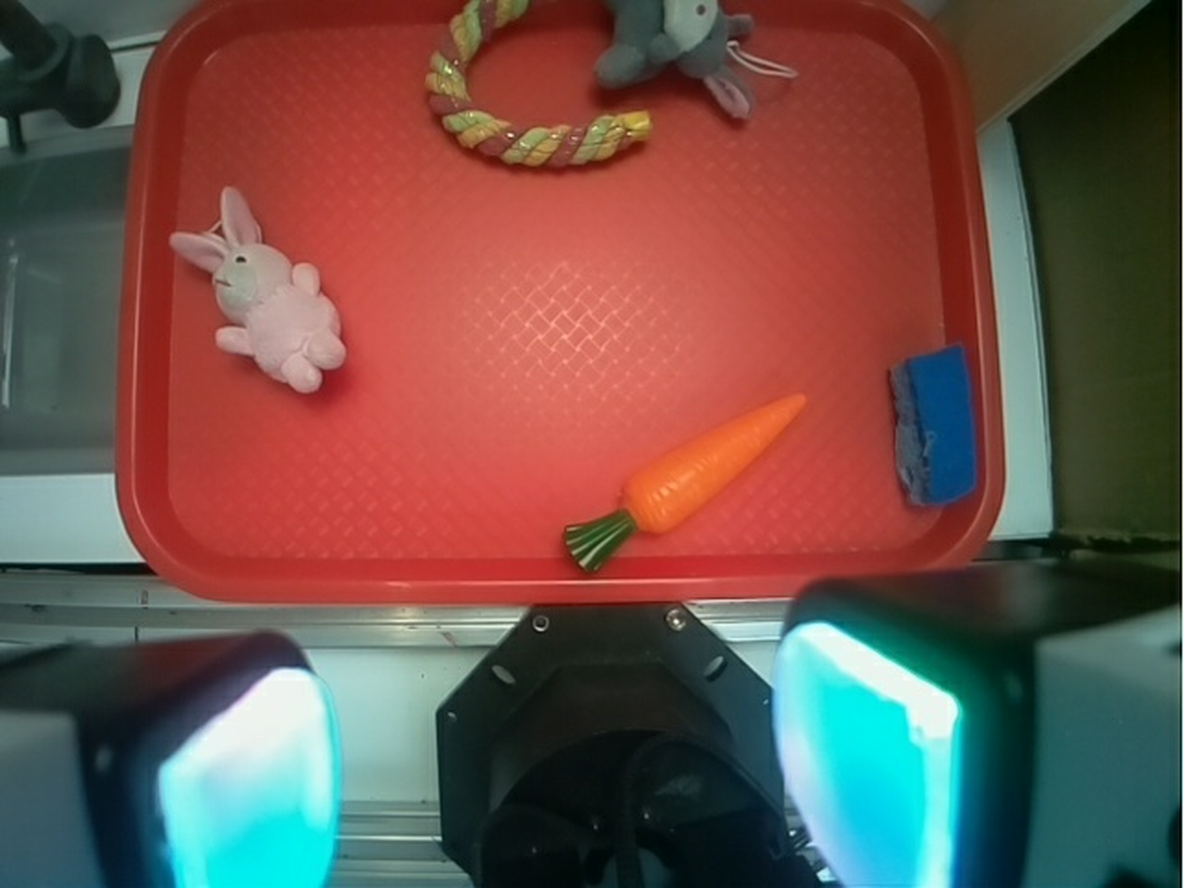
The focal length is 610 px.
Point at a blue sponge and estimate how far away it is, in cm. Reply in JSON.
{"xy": [937, 424], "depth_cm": 26.2}
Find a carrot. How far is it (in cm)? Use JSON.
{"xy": [689, 485], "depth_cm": 26.3}
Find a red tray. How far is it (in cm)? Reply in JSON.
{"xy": [535, 332], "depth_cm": 28.0}
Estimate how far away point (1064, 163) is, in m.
0.267
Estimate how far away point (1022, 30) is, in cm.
23.9
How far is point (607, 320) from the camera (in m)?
0.281
